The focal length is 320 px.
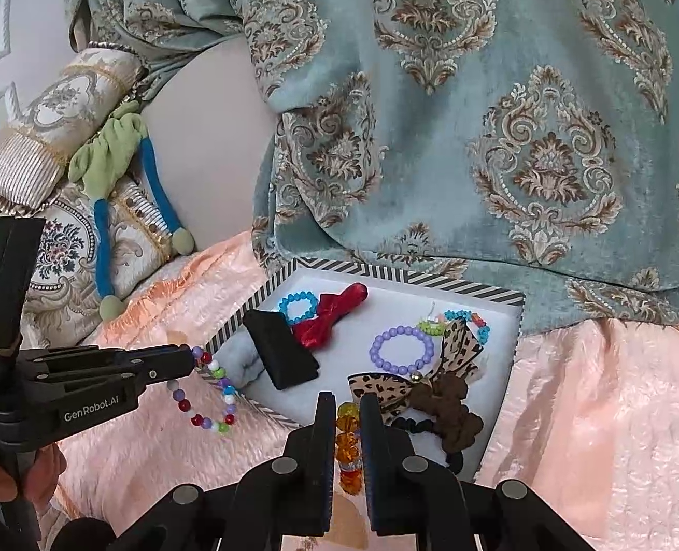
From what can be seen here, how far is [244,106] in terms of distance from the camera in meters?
0.546

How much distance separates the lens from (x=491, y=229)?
14.55 inches

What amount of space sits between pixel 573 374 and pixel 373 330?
0.225m

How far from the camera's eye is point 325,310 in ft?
1.241

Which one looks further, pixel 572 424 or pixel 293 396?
pixel 293 396

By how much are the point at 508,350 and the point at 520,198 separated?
0.629ft

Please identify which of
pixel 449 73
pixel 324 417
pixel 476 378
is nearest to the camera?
pixel 324 417

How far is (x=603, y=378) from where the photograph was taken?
226 millimetres

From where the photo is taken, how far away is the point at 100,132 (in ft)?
2.195

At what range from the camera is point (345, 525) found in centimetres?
18.9

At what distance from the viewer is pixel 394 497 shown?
0.208 ft

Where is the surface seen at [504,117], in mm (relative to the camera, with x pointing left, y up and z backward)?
(-205, 209, -333)

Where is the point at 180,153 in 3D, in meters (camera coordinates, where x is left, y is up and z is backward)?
(0.394, 0.321, -0.695)

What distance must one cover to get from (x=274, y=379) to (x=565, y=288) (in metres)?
0.358

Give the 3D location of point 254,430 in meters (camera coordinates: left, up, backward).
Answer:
(0.085, -0.152, -0.283)

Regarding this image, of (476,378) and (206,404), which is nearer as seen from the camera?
(476,378)

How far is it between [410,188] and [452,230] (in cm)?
8.4

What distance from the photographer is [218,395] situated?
335 millimetres

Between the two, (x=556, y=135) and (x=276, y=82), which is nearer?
(x=556, y=135)

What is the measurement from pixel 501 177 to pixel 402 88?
0.168 meters

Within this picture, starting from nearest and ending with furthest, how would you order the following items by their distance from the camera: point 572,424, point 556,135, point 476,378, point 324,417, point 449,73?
point 324,417, point 572,424, point 476,378, point 556,135, point 449,73

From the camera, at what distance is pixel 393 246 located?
45.1cm

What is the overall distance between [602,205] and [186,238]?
906mm
